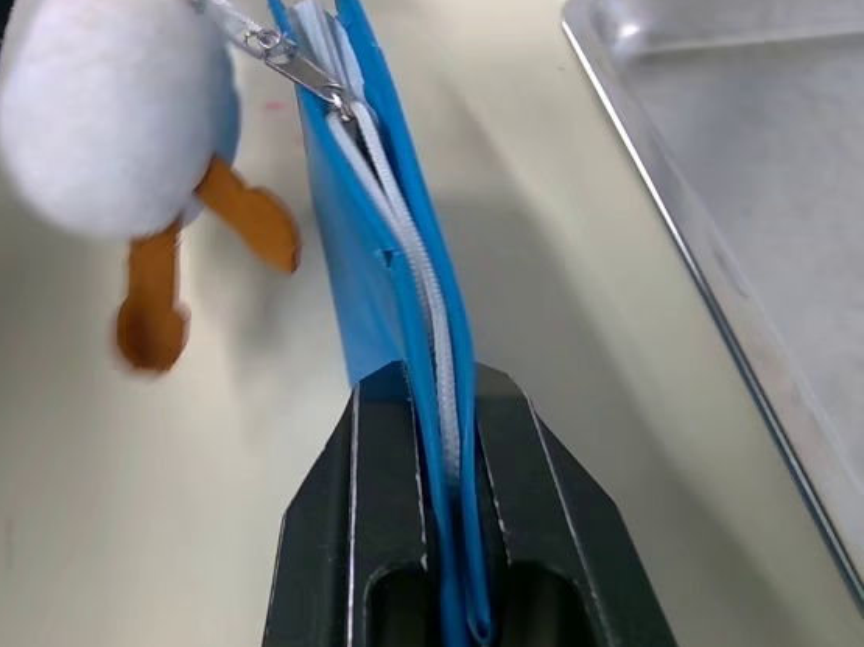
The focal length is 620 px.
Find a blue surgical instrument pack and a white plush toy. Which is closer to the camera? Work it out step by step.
Blue surgical instrument pack: pixel (375, 237), depth ~ 9.2 cm
White plush toy: pixel (117, 103), depth ~ 11.9 cm
Depths: 9.2 < 11.9
Closer to the camera: blue surgical instrument pack
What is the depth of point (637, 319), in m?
0.175
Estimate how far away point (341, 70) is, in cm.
12.5
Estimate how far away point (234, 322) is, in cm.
18.8
